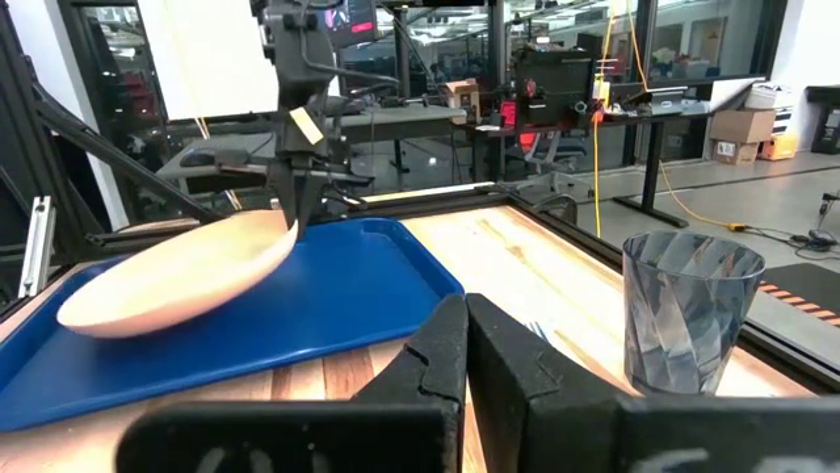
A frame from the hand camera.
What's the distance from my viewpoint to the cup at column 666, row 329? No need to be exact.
~30 centimeters
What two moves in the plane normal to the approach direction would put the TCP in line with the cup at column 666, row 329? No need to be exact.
16 centimeters right, 11 centimeters down
